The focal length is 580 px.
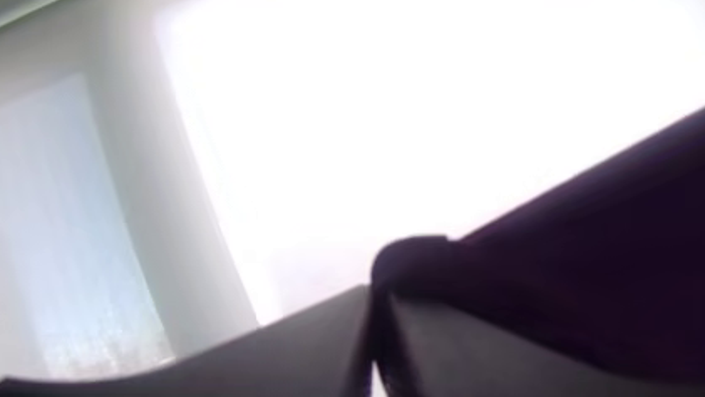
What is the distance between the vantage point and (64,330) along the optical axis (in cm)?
78.2

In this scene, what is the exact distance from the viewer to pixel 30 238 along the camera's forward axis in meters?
0.79

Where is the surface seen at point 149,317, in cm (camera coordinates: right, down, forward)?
(-29.4, 17.6, 79.5)

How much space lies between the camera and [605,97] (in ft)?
2.90

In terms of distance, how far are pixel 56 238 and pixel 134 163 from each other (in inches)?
6.78

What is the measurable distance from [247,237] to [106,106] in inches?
11.69

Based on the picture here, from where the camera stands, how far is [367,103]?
85.1 cm

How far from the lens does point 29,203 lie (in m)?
0.80

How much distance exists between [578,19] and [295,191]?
555 millimetres

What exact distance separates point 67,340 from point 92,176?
253mm

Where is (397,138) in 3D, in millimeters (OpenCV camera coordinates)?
(67, -89, 849)

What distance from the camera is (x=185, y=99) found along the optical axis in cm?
83.1

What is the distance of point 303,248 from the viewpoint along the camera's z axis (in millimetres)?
821

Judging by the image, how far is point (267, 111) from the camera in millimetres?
839

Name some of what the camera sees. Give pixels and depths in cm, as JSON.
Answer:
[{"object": "pale blind", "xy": [452, 57], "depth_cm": 87.0}]
